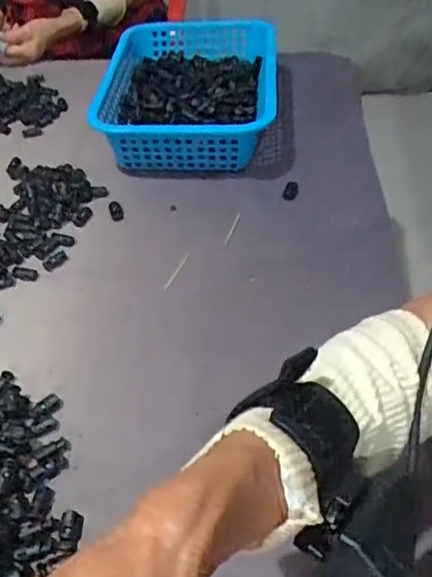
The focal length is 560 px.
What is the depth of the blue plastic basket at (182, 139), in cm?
74.7
